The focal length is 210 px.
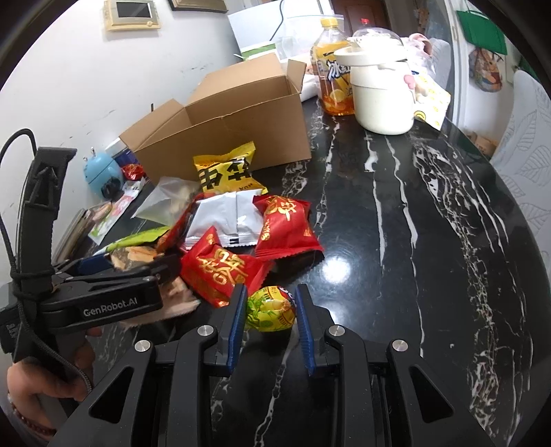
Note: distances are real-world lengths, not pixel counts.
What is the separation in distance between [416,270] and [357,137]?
8.69 inches

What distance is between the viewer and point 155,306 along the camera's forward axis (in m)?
0.108

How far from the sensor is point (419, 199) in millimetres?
168

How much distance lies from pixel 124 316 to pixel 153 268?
4.5 cm

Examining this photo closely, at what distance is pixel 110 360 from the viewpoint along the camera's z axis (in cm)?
13.5

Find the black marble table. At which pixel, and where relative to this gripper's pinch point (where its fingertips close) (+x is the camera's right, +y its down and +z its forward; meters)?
(430, 213), offset (0.145, -0.056, 0.025)

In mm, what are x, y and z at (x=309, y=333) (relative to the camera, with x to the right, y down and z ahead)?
(14, 37, 73)

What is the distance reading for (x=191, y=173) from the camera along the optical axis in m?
0.265

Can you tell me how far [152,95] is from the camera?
0.492m

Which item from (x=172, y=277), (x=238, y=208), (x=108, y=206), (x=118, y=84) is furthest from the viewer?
(x=118, y=84)

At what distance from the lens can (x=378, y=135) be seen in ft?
0.861

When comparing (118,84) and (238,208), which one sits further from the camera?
(118,84)

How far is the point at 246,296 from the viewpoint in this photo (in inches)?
4.28

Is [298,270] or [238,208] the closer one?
[298,270]

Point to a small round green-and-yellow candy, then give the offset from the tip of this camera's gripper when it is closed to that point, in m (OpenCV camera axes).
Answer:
(271, 309), offset (-0.001, 0.001, -0.029)

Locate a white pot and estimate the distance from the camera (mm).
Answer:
[382,100], 210 mm

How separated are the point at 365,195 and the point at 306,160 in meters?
0.098

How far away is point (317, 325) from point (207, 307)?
10.7 centimetres

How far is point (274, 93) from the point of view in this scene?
14.74 inches

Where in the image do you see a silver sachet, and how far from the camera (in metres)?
[227,220], 0.182 metres

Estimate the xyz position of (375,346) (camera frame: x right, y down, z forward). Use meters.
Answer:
(0.041, 0.043, 0.067)
